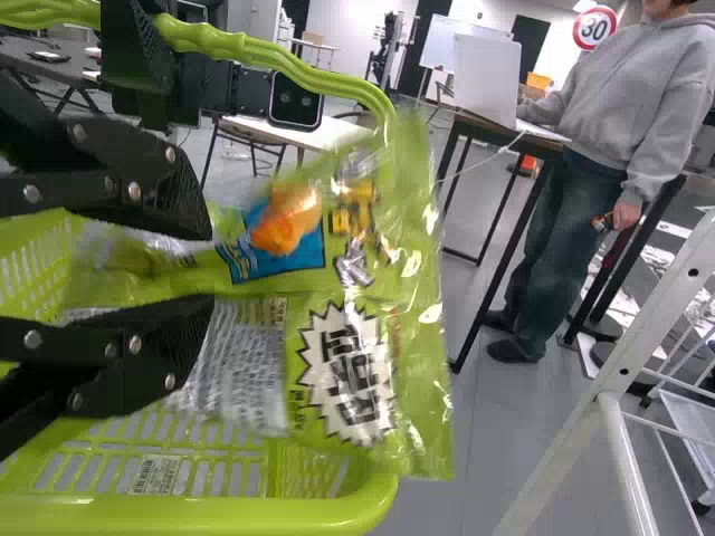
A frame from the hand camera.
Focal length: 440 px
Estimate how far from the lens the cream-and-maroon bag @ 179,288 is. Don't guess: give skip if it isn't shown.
skip

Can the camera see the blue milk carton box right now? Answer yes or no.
No

